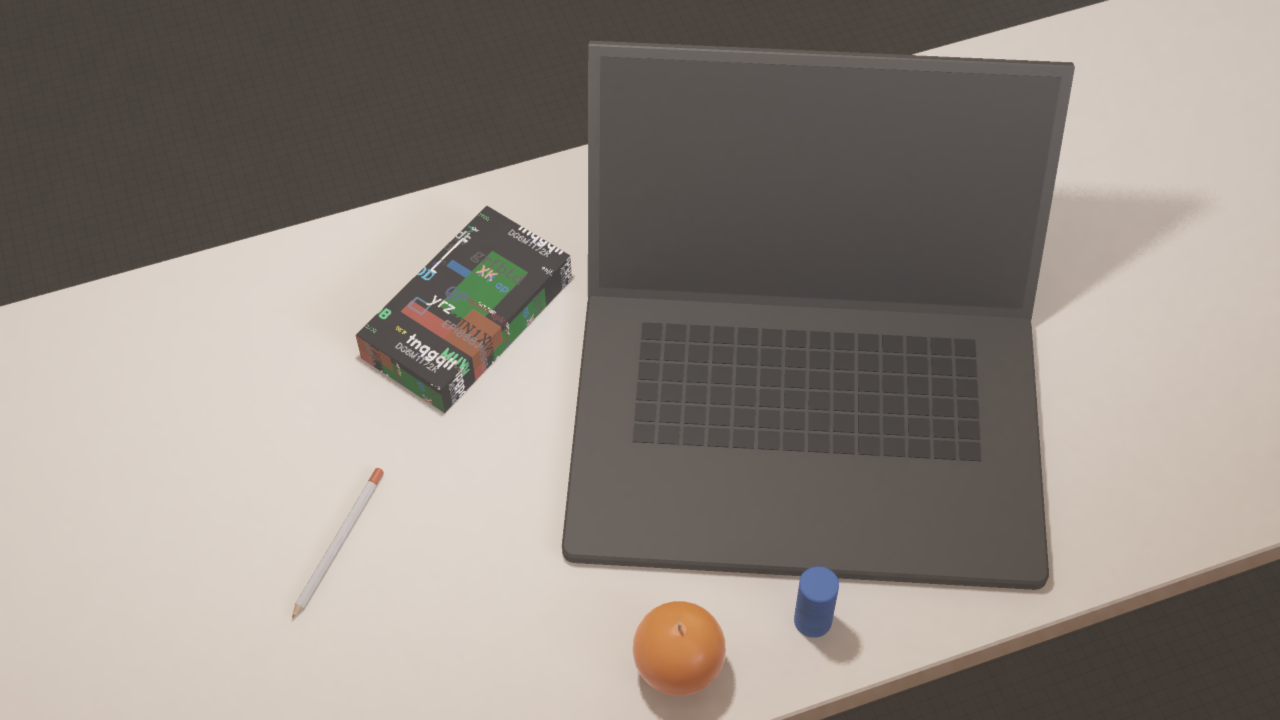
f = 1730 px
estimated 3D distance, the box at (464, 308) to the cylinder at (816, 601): 0.37 m
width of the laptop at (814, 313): 0.35 m
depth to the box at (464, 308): 1.36 m
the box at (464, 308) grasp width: 0.09 m
